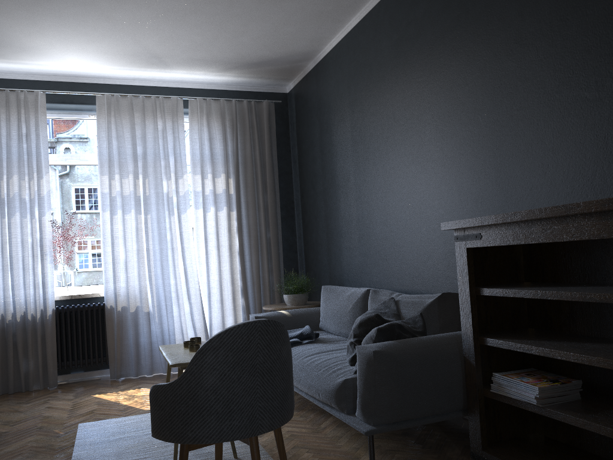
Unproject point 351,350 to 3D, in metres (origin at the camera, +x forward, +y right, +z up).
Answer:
(3.06, 0.26, -0.64)

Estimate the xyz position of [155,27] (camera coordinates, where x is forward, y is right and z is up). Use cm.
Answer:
(434, -124, 172)

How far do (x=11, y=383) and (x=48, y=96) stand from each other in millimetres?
2735

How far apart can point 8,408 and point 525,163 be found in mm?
4208

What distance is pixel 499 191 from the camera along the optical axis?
2.90 metres

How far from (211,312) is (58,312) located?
1.42 metres

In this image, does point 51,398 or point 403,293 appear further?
point 51,398

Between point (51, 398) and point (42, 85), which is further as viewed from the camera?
point (42, 85)

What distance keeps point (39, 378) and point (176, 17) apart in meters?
3.40

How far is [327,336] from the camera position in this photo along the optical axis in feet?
13.7

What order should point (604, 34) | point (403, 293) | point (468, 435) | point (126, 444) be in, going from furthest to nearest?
1. point (403, 293)
2. point (126, 444)
3. point (468, 435)
4. point (604, 34)

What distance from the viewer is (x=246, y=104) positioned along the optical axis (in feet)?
18.6

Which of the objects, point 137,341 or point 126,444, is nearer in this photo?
point 126,444

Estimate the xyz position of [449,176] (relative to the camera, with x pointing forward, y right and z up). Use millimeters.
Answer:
(3314, 891, 384)

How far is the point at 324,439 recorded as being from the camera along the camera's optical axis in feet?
9.93

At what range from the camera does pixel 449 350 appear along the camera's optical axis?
2.64m

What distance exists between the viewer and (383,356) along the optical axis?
8.14 ft

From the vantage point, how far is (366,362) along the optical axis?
252cm

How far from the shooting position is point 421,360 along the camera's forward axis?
255 cm

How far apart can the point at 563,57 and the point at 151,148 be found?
13.1 ft

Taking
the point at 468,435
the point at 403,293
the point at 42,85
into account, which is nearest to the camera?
the point at 468,435

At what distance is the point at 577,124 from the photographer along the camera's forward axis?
2.40 meters

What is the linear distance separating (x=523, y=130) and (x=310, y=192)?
303 cm
